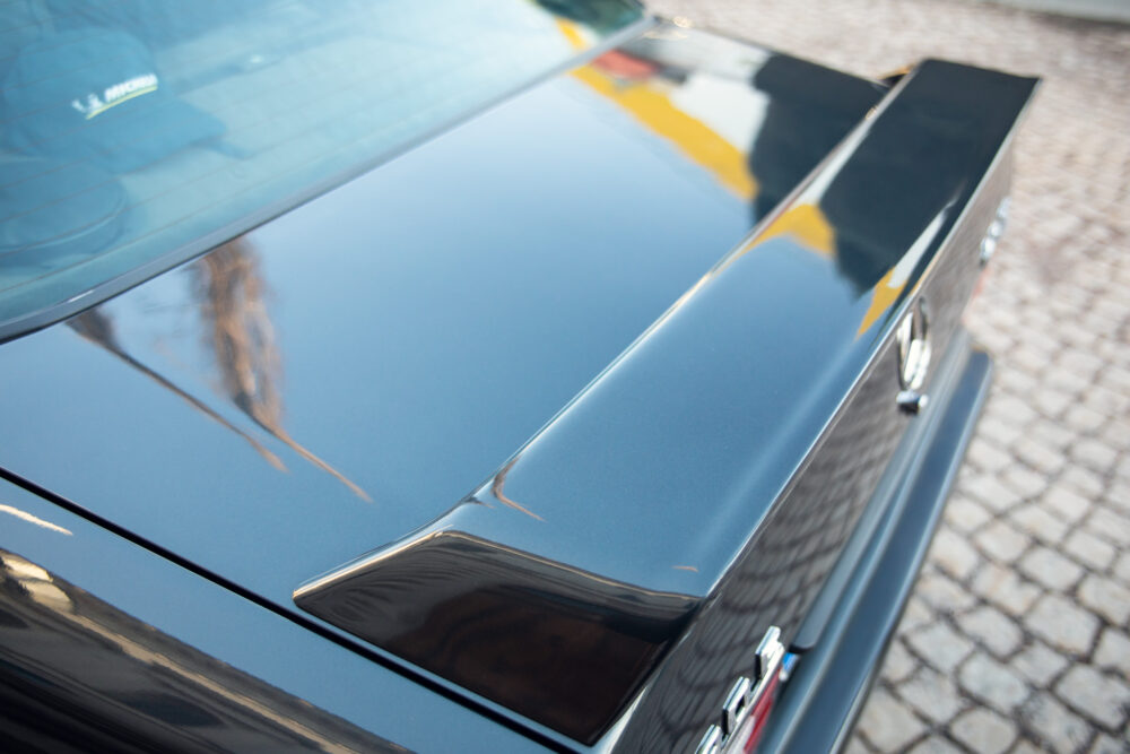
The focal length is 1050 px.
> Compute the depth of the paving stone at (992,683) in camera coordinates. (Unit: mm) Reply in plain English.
I'd estimate 1323 millimeters.
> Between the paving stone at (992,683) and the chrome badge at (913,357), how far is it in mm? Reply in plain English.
Somewhere around 584 millimeters.
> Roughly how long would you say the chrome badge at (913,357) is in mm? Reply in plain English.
close to 102 millimeters
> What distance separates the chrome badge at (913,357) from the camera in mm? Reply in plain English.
Approximately 962 millimeters.
